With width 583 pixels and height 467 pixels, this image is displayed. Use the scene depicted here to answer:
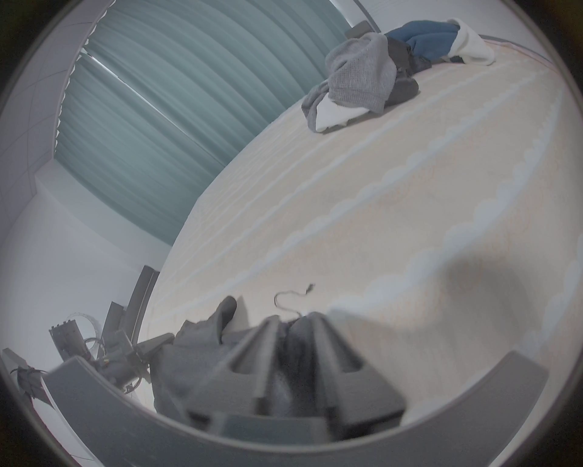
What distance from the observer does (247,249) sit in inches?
8.31

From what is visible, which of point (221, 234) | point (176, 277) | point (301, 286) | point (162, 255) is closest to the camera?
point (301, 286)

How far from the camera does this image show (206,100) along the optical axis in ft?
3.198

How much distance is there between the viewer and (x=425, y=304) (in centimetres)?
6.5

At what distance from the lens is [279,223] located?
19.3 centimetres

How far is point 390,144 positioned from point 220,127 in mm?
1515

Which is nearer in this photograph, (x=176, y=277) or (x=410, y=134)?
(x=410, y=134)

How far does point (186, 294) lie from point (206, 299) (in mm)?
117

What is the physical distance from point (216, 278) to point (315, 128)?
32.4 cm

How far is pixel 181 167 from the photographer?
1347mm

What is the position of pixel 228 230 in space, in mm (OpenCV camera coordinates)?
(-124, -5, 300)

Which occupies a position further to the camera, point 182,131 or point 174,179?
point 174,179

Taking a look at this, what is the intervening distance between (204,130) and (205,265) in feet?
4.737

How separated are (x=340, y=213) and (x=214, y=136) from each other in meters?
1.562

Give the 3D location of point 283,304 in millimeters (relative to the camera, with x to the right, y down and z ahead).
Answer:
(-7, 60, 128)

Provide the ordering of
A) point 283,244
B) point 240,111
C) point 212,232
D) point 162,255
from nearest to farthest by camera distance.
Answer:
point 283,244 → point 212,232 → point 240,111 → point 162,255

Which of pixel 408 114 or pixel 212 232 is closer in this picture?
pixel 408 114

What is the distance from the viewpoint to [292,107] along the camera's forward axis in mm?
793

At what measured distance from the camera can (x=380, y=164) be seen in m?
0.136

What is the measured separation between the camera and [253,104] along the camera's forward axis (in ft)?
3.522

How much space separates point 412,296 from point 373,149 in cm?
15.6

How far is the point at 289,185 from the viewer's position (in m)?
0.229

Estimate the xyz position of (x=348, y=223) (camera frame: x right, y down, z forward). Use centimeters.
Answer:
(4.8, -0.9, 12.8)
